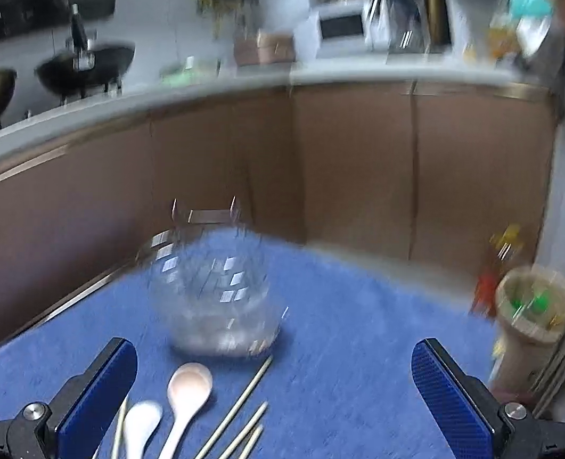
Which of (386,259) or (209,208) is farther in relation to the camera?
(386,259)

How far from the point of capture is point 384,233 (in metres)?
1.153

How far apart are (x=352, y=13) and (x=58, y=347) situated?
1.660 meters

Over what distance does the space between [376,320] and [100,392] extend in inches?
14.75

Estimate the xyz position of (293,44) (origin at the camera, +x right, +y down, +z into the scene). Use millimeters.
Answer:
(55, -884, 1391)

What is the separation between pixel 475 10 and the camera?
3.216 feet

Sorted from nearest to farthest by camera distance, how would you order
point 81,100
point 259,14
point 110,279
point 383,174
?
point 110,279 → point 81,100 → point 383,174 → point 259,14

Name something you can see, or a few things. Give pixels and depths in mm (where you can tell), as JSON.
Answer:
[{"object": "beige bin", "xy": [531, 319], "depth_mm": 533}, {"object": "towel", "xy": [360, 382], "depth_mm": 316}, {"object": "wire rack", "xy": [216, 297]}, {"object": "white spoon", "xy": [138, 425], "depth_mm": 275}, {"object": "pinkish spoon", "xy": [187, 391], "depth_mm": 310}]

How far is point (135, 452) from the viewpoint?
246mm

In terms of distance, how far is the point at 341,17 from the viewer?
1338mm

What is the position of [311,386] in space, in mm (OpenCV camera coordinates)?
(32, 168, 321)

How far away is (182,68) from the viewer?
43.53 inches

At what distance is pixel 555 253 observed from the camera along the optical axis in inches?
25.34

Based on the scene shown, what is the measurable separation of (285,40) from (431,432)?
1.556 meters

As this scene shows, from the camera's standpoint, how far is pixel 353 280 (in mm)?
481

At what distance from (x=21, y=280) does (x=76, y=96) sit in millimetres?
574

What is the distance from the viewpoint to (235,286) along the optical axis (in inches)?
13.03

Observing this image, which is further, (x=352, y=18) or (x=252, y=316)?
(x=352, y=18)
